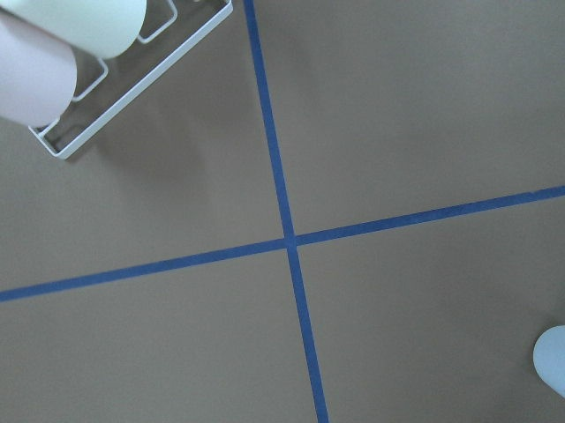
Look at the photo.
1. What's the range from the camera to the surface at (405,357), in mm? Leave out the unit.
378
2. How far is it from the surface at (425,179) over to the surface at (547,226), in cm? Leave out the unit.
12
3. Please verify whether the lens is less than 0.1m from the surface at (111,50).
No.
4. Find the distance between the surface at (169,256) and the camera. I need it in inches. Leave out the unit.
15
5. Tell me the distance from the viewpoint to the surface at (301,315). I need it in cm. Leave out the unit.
38
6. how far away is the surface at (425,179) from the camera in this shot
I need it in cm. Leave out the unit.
39
